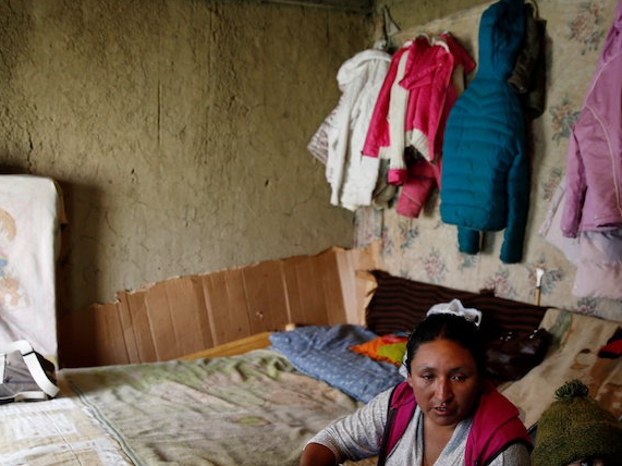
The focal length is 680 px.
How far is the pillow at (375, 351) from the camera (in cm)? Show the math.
Opposite edges: (349, 347), (402, 362)
True size ≈ 31.5 cm
Apparent size = √((402 − 349)² + (362 − 347)²) = 55 px
Depth = focal length × true size ÷ apparent size = 680 × 31.5 ÷ 55 = 389.5 cm
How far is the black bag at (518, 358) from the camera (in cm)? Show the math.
Opposite edges: (486, 350), (547, 350)
True size ≈ 28.0 cm
Apparent size = 547 − 486 = 61 px
Depth = focal length × true size ÷ apparent size = 680 × 28.0 ÷ 61 = 312.1 cm
